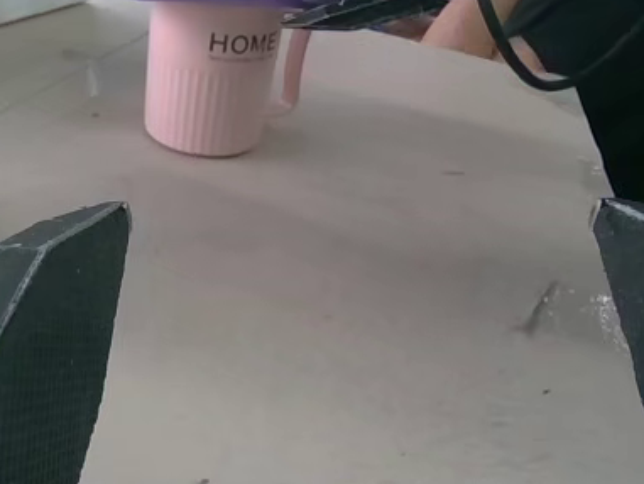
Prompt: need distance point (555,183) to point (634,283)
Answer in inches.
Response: 15.6 in

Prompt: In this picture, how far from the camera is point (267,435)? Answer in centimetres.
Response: 24.3 cm

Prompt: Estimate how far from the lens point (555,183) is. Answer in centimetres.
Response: 46.9 cm

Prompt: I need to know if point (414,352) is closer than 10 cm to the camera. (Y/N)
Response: N

